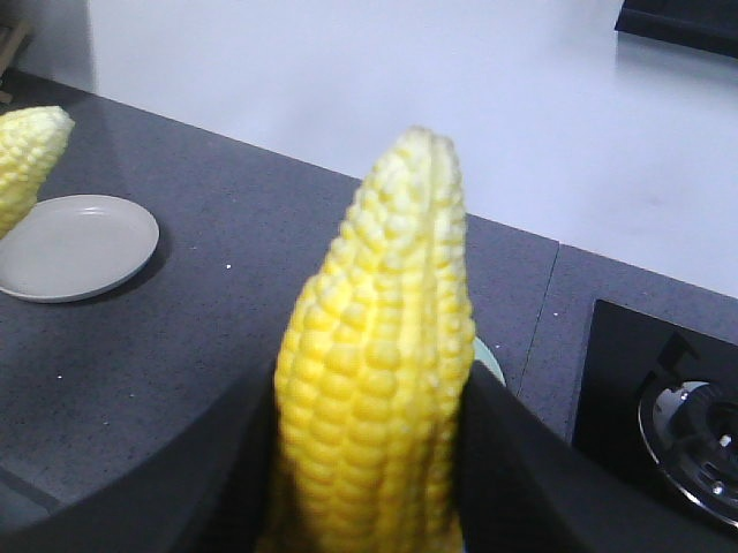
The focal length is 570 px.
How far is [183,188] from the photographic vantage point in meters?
0.862

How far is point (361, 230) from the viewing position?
0.325 ft

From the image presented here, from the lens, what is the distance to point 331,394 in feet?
0.304

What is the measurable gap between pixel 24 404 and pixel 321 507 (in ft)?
1.978

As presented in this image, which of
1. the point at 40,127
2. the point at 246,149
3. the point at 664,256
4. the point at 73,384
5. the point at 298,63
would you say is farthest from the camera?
the point at 246,149

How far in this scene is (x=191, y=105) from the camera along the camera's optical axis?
98.6 centimetres

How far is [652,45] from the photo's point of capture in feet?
2.186

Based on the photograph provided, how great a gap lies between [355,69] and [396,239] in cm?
78.1

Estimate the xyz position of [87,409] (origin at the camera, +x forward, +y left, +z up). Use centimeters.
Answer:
(56.1, 28.2, -14.5)

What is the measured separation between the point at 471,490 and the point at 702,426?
1.933 ft

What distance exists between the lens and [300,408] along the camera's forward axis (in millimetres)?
95

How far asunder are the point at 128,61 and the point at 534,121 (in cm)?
69.5

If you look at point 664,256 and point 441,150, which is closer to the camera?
point 441,150

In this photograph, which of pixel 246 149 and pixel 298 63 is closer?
pixel 298 63

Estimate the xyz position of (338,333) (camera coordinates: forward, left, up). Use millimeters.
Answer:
(95, 6, -12)

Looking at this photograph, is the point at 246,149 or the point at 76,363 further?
the point at 246,149

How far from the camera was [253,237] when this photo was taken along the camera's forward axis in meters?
0.783

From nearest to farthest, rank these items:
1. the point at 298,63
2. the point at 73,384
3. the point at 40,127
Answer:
the point at 40,127 → the point at 73,384 → the point at 298,63

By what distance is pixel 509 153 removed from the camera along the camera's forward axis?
802 mm

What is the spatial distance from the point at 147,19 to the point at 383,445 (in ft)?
3.303

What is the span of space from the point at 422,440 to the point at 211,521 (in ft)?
0.106

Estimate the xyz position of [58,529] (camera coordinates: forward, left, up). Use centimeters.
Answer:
(6.2, 3.5, -2.9)

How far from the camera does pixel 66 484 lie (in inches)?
19.80
